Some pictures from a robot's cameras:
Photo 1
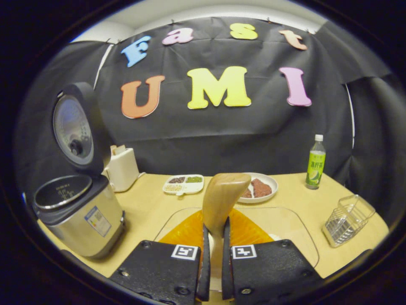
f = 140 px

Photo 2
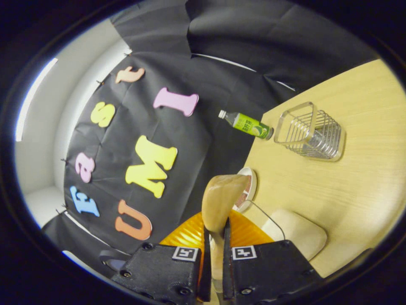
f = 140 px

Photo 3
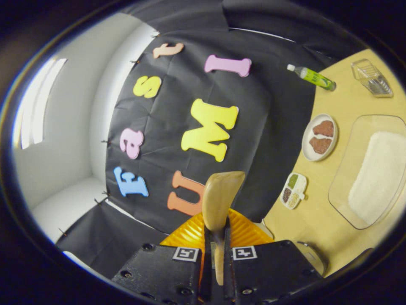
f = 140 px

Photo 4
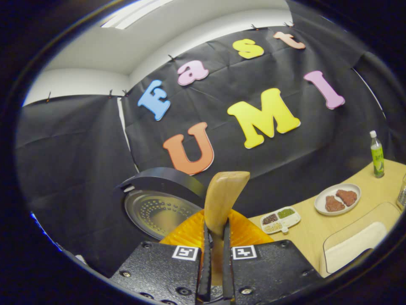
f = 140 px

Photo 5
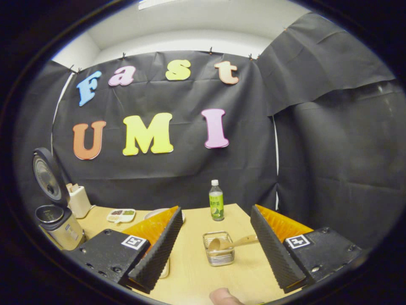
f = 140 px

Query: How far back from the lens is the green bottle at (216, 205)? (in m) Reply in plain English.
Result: About 0.537m from the camera.
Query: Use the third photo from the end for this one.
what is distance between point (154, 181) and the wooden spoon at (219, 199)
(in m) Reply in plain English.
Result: I get 0.878m.
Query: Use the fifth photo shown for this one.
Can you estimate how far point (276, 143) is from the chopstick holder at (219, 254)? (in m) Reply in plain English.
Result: My estimate is 0.893m.
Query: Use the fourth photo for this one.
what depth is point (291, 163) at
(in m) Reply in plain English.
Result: I'd say 0.604m.
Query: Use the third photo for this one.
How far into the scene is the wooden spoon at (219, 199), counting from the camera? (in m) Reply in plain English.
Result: It's roughly 0.089m from the lens.
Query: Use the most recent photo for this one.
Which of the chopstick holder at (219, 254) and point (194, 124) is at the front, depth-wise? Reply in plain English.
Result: The nearer one is the chopstick holder at (219, 254).
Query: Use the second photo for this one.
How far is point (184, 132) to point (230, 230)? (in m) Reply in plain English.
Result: That's roughly 0.738m.
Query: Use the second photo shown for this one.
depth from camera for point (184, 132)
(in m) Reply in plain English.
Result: The camera is 0.786m from point (184, 132).
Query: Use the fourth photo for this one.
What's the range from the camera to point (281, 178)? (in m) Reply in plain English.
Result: 0.620m from the camera.
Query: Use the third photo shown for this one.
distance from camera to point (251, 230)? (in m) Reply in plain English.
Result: Roughly 0.080m.
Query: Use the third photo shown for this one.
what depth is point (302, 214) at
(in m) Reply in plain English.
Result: It's 0.362m away.
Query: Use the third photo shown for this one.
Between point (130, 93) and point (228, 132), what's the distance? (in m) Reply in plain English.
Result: About 0.862m, straight-line.
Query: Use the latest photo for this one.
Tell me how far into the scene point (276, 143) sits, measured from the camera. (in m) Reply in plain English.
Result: That's 0.883m.
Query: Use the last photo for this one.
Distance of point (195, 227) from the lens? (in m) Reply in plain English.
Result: The depth is 0.496m.
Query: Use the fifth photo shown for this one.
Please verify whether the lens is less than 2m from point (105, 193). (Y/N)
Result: Y.
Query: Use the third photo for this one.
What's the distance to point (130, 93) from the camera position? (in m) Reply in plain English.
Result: It's 0.882m away.
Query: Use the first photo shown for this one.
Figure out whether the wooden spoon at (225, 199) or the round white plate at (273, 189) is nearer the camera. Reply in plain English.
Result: The wooden spoon sits closer.
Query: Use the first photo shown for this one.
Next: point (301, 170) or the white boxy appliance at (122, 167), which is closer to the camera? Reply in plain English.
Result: The white boxy appliance at (122, 167) is closer.
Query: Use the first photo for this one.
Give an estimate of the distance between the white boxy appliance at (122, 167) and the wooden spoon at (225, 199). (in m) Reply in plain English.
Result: About 0.518m apart.
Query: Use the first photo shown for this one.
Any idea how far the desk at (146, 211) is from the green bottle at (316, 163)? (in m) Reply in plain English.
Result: The distance is about 0.578m.
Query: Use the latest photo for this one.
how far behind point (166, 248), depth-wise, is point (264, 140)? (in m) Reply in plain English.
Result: 0.822m behind.
